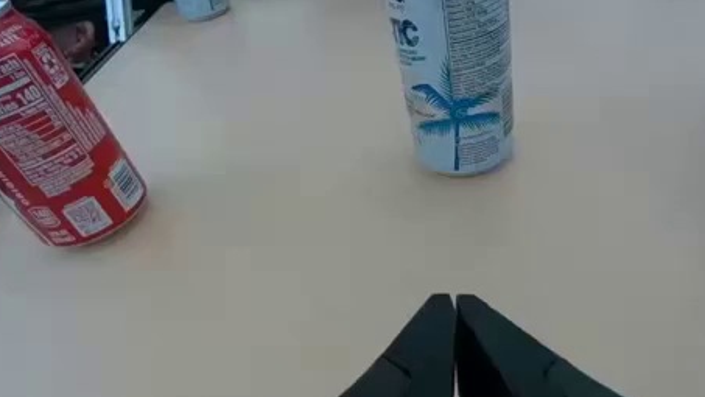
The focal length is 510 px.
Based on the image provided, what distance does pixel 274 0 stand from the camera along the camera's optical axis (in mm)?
606

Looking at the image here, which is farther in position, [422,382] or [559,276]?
[559,276]

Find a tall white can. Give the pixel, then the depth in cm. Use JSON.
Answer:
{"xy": [456, 55], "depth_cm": 23.4}

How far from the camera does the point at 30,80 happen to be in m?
0.26

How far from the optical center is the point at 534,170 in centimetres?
26.6

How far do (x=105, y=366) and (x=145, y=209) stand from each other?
0.12m

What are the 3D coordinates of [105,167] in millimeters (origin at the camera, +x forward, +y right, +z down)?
(293, -135, -17)

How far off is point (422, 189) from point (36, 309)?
0.702ft

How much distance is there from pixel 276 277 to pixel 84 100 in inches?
5.60

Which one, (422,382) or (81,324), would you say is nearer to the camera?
(422,382)

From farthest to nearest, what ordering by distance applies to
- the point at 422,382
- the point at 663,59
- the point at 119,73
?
1. the point at 119,73
2. the point at 663,59
3. the point at 422,382

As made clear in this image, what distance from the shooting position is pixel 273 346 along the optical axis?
0.22m

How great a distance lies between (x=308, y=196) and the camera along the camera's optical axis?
297mm

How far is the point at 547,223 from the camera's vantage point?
23.5 cm

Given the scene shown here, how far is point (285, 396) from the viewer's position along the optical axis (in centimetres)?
19.9

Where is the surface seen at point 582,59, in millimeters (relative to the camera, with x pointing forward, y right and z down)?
(345, 163, -98)

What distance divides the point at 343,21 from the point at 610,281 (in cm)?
38.4

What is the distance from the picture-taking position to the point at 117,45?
0.60 metres

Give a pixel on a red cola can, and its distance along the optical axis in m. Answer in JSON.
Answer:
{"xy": [35, 119], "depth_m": 0.260}
